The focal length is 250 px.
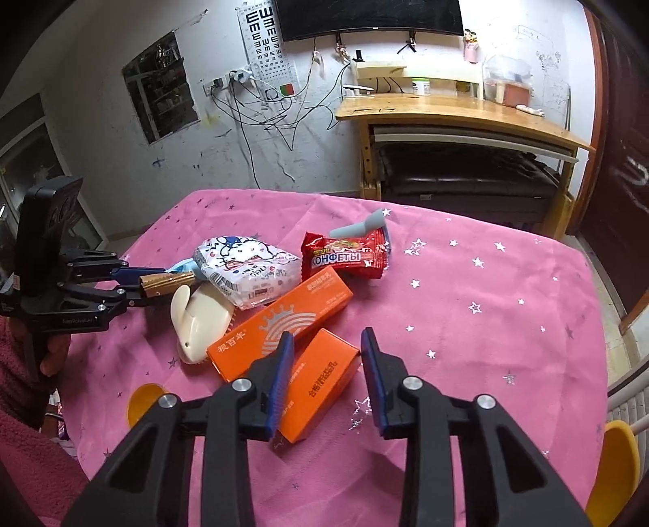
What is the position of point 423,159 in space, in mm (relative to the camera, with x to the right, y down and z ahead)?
(427, -510, 948)

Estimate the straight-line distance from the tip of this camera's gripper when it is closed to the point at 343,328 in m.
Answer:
0.031

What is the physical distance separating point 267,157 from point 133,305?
155.8 centimetres

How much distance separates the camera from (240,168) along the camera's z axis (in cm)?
154.8

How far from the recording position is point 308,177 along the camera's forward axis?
1.560 meters

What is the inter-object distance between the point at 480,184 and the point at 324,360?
1008mm

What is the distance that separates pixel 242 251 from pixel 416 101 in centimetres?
104.0

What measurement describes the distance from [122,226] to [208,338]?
3.014 meters

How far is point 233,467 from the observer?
1.70 inches

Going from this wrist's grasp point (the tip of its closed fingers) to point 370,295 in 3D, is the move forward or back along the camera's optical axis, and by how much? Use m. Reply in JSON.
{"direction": "forward", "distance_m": 0.043}

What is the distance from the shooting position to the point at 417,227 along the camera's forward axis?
0.213 metres

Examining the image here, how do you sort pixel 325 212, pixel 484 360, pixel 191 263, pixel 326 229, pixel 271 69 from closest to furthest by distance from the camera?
1. pixel 484 360
2. pixel 191 263
3. pixel 326 229
4. pixel 325 212
5. pixel 271 69

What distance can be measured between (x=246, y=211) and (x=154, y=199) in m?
2.183

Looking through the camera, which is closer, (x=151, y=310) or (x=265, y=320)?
(x=265, y=320)

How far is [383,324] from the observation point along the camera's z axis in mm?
155

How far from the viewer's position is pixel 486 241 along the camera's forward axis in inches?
7.31

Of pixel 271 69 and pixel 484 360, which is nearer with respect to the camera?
pixel 484 360

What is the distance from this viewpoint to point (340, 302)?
0.145 meters

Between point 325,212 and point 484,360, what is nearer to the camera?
point 484,360

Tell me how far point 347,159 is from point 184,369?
1.523m

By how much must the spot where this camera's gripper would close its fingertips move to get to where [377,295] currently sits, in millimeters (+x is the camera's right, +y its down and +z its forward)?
(35, -23, 42)

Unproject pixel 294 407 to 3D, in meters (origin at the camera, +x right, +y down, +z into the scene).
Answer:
(-0.015, 0.061, 0.104)

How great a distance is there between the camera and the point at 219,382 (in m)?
0.142

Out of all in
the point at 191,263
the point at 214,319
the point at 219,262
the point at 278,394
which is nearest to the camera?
the point at 278,394

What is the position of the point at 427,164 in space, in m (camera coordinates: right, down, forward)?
(0.430, -0.473, 0.913)

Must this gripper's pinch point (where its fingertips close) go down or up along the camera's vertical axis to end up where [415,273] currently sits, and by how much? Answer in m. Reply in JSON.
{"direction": "up", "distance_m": 0.038}

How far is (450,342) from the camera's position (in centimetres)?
13.5
